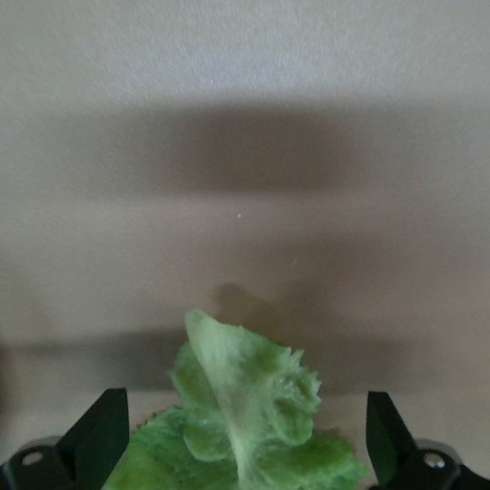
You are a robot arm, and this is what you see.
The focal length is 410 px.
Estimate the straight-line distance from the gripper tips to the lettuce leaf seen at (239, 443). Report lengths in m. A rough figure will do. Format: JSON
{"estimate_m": 0.02}
